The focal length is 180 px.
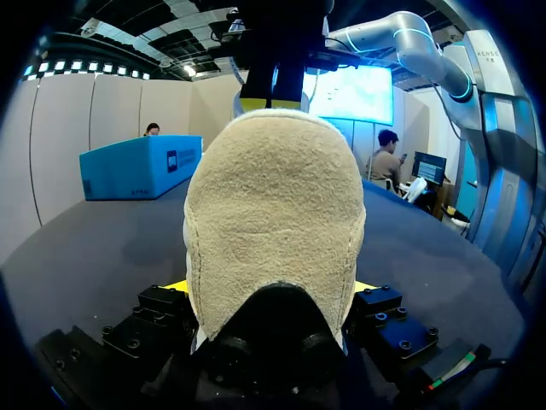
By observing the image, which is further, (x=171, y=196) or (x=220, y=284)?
(x=171, y=196)

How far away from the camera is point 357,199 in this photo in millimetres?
66

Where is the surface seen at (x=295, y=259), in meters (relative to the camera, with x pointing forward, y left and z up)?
(0.061, -0.008, -0.017)

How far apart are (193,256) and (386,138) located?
81.11 inches

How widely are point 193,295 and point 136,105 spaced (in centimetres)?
275.5

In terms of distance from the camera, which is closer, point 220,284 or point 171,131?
point 220,284

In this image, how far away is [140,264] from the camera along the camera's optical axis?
0.491 feet

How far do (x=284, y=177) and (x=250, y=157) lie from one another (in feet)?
0.045

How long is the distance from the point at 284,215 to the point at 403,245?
0.760 feet

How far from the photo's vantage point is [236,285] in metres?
0.060

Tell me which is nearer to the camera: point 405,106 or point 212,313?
point 212,313

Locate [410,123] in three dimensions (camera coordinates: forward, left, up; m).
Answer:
(1.758, -1.961, 1.209)

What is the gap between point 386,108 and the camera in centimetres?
131.6

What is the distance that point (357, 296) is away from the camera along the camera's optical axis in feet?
0.259

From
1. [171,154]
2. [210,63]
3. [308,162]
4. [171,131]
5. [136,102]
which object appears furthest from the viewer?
[210,63]

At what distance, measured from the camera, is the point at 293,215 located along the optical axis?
0.062 meters

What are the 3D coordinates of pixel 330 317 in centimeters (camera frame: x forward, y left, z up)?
(6.3, -2.5, -4.5)

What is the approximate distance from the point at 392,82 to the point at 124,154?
210.7 cm

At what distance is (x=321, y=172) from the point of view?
61 mm

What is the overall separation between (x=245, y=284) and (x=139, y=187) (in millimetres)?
399

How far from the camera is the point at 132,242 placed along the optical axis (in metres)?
0.184

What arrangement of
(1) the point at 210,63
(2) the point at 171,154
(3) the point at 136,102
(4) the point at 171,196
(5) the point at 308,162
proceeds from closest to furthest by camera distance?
(5) the point at 308,162, (4) the point at 171,196, (2) the point at 171,154, (3) the point at 136,102, (1) the point at 210,63

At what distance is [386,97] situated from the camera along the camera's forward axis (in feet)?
4.167
